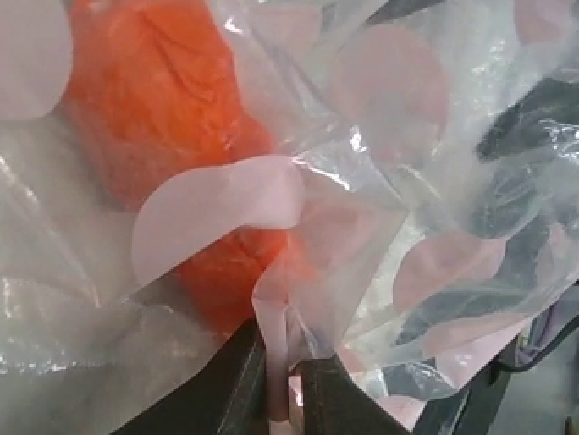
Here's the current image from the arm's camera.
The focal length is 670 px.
The estimated depth of the point at (198,153) from the camera is 13 cm.
Measured from the camera, the point at (378,232) is 15 cm away.
Looking through the camera, the point at (520,413) is about 50 cm away.
Between the point at (17,80) and the point at (310,246), the more distant from the lens is the point at (310,246).
From the viewpoint of this photo, the point at (95,207) is 14 cm away.
The range from the camera to the point at (253,53) is 14 cm.
The 3D distance between the point at (95,207) and the point at (253,53) comes to 5 cm.
